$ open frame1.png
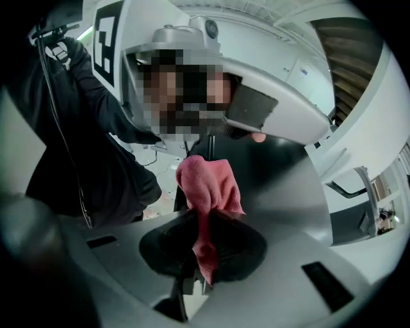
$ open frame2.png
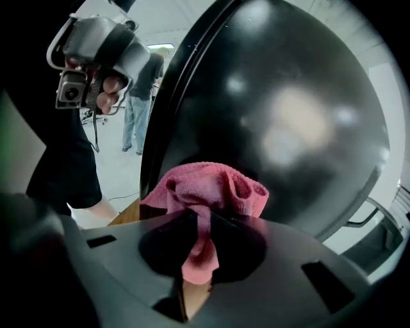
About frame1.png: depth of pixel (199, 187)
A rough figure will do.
10 cm
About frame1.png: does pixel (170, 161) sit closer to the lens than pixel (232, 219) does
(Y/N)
N
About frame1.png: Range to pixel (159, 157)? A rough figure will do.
169 cm
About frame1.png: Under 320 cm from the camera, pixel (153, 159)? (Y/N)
Y
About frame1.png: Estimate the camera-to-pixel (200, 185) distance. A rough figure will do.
10 cm
